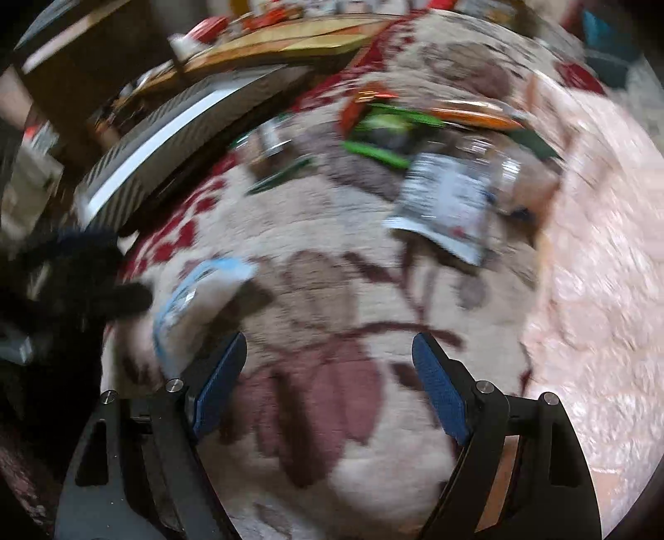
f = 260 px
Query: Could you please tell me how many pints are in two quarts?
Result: Four pints
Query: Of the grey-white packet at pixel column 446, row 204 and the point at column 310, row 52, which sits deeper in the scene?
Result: point at column 310, row 52
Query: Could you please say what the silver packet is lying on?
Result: The floral-patterned fabric
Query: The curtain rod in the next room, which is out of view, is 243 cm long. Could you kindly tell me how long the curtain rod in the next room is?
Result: 243 cm
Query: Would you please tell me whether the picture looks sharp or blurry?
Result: Somewhat blurry
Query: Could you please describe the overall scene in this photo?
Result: A gripper with two black fingers and blue pads reaches over a cream fabric surface with a dark red floral pattern. Several shiny packets, including silver, green and orange ones, lie in a cluster further back, and a clear and white item with a light blue edge lies near the left finger. A pale pink textured fabric runs along the right side, with other clutter in the background.
